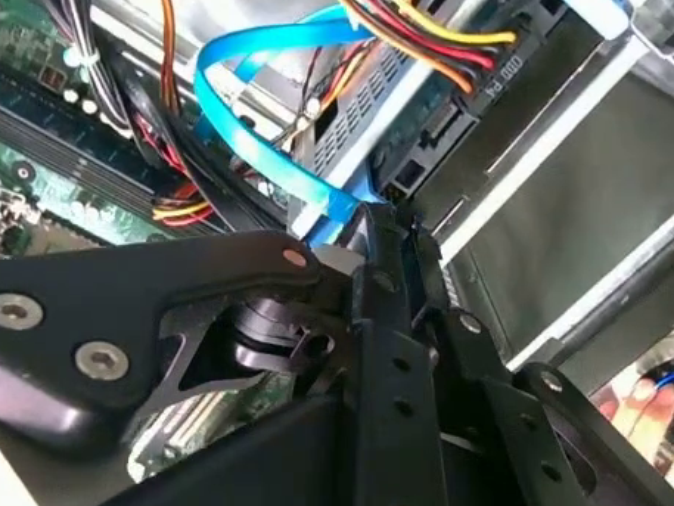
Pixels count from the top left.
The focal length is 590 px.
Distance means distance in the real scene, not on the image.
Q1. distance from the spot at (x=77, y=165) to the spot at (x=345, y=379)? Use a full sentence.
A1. In the real scene, the spot at (x=77, y=165) and the spot at (x=345, y=379) are separated by 253 mm, point to point.

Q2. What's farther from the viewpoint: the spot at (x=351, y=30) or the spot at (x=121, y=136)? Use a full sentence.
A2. Of the spot at (x=351, y=30) and the spot at (x=121, y=136), the more distant from the viewpoint is the spot at (x=121, y=136).

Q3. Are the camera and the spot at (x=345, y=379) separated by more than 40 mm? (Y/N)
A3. Y

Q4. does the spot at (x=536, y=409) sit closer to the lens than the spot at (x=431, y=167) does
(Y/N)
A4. Y

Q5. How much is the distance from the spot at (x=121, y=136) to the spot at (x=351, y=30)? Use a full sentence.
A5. The spot at (x=351, y=30) lies at a distance from the spot at (x=121, y=136) of about 139 mm.

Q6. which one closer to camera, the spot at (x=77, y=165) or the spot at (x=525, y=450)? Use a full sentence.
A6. Comparing the spot at (x=77, y=165) and the spot at (x=525, y=450), the smaller distance from the camera belongs to the spot at (x=525, y=450).

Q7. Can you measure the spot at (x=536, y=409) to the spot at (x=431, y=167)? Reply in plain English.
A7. Straight-line distance, the spot at (x=536, y=409) to the spot at (x=431, y=167): 85 mm.

